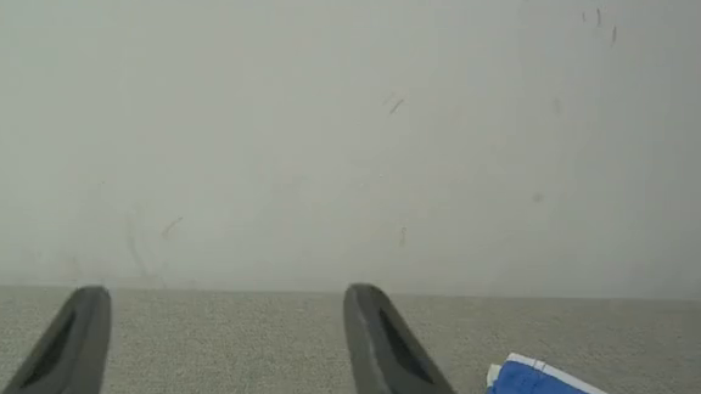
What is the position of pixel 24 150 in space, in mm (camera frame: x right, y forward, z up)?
(-287, 501, 42)

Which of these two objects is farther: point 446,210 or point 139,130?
point 446,210

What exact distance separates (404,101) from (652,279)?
0.34 m

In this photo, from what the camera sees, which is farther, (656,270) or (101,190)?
(656,270)

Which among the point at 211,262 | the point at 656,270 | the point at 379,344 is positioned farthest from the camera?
the point at 656,270

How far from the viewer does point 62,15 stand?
467 mm

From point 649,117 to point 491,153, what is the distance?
0.15 metres

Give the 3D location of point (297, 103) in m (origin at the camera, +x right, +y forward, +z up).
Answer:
(-0.047, 0.534, 0.081)

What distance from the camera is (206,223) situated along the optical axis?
56.2cm

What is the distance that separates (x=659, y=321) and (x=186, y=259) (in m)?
0.40

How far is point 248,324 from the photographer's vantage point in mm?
397

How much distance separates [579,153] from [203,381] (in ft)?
1.40

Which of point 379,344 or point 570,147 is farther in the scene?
point 570,147

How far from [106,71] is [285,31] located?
15.4cm

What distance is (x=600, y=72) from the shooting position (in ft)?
1.89

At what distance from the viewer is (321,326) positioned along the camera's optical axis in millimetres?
406

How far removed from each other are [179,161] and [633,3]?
1.348 ft

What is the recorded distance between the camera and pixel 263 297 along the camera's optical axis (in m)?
0.44

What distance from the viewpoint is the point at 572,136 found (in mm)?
596

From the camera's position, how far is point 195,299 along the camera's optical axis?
0.42 metres

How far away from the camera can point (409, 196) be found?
0.59 metres

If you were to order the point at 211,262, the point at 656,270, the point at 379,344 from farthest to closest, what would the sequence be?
1. the point at 656,270
2. the point at 211,262
3. the point at 379,344

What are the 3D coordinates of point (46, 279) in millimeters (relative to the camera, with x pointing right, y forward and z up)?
(-295, 552, -81)
